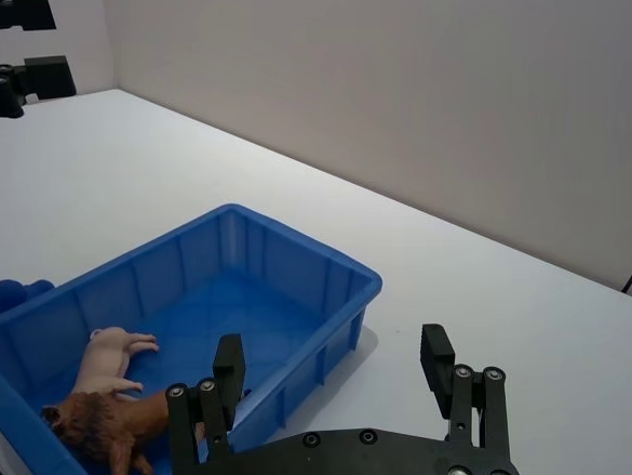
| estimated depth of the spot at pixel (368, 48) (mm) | 535 |
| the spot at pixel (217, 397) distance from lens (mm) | 145 |
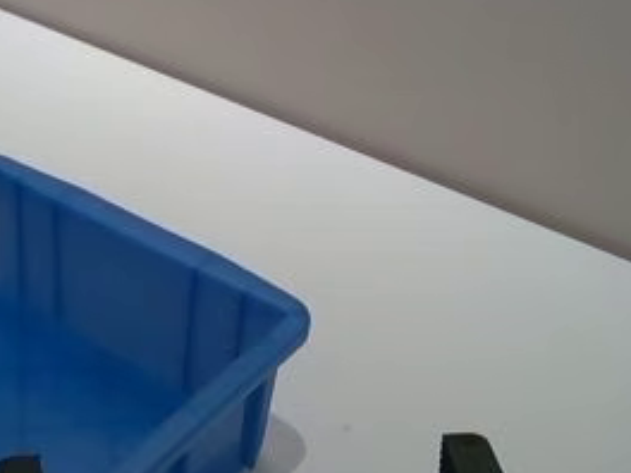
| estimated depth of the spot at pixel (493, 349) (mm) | 468 |
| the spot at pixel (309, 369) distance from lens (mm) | 435 |
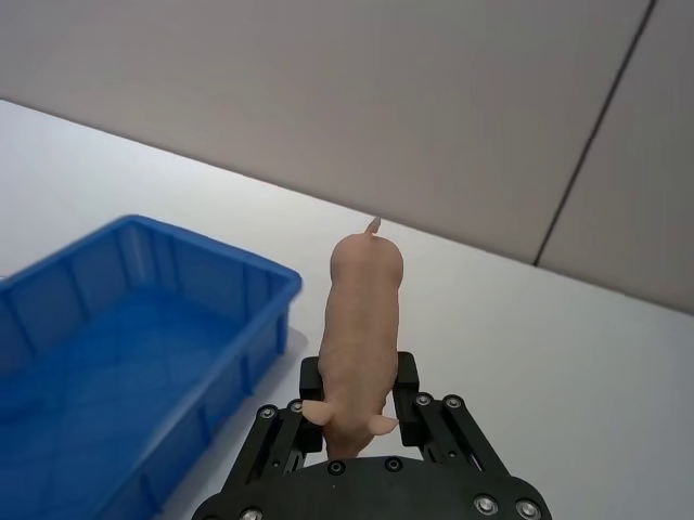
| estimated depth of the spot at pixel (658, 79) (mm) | 383 |
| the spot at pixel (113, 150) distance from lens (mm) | 633 |
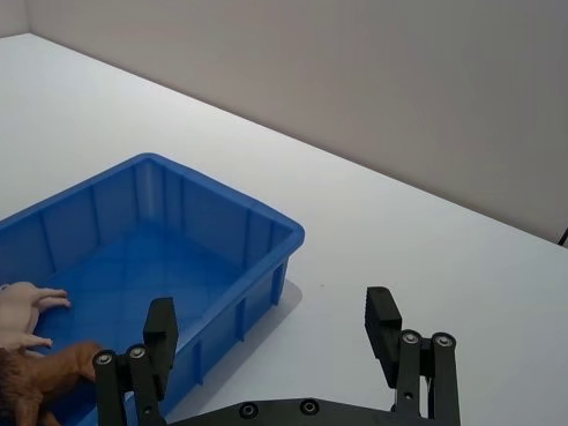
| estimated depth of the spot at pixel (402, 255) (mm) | 458 |
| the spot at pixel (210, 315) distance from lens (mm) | 282 |
